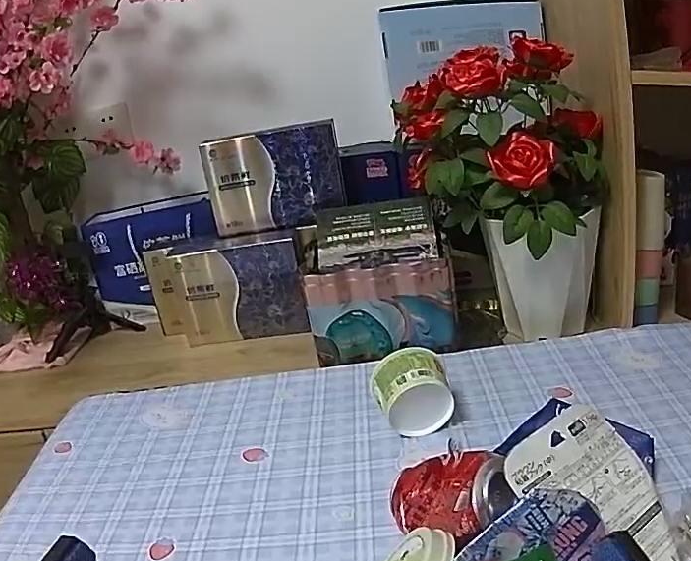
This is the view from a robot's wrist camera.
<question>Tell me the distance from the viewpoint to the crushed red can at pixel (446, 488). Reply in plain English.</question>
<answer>About 47.0cm from the camera.</answer>
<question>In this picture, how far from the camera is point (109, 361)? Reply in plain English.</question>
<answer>100.4cm.</answer>
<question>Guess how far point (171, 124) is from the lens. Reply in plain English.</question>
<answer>Approximately 109.0cm.</answer>
